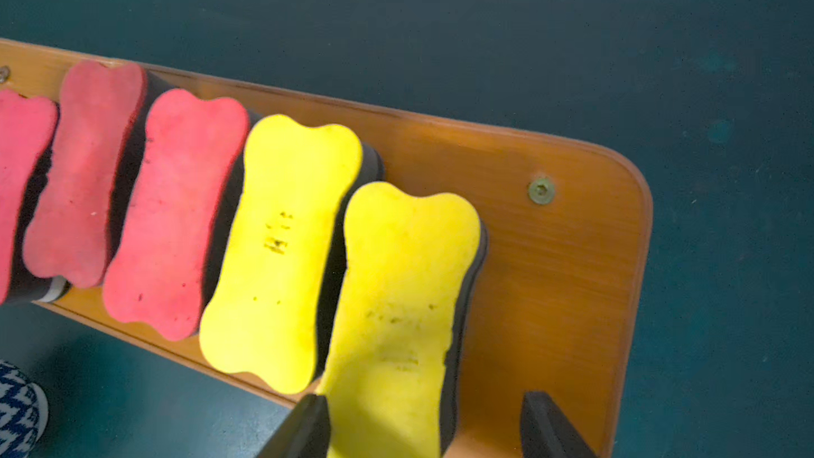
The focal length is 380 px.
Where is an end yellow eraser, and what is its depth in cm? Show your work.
Position in the image: (402, 321)
Opposite edges: (334, 328), (461, 350)
Size in the image = sqrt((461 - 334)**2 + (350 - 328)**2) = 129 px
Actual size ~ 3.3 cm
Distance from the camera = focal length * actual size / size in the image = 380 * 3.3 / 129 = 9.7 cm
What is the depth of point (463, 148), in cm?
12.2
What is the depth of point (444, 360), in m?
0.094
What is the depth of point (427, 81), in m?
0.288
